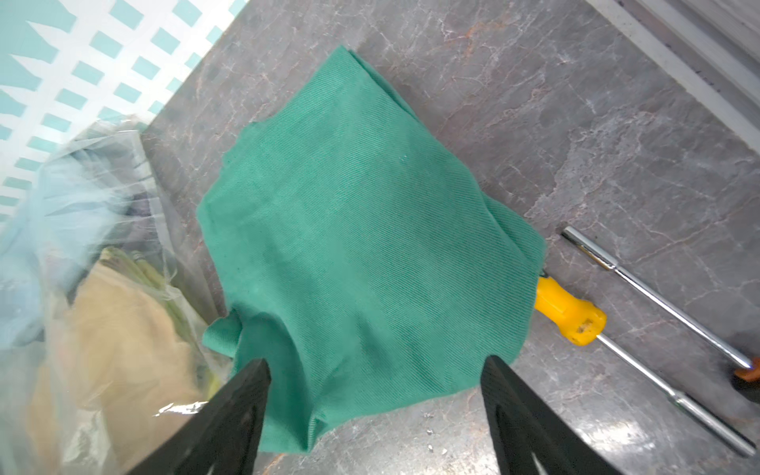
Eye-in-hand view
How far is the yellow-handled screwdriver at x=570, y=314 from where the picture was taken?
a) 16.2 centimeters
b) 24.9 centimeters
a
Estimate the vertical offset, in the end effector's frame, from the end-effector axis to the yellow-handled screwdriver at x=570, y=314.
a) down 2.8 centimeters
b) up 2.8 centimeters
a
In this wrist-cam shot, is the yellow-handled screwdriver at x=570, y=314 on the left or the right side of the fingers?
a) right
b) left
a
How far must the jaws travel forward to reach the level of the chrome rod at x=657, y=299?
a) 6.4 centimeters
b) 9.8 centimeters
a
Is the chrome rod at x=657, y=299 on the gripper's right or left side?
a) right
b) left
a
